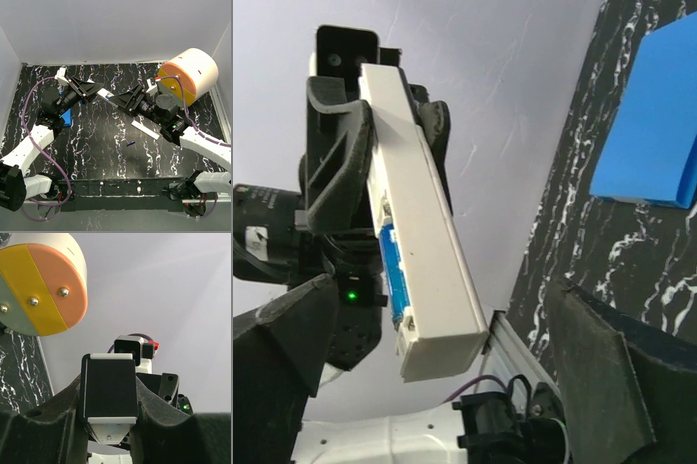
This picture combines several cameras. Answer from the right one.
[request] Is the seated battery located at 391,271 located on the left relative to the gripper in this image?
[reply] Yes
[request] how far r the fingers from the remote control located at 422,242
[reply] The remote control located at 422,242 is 2 cm away.
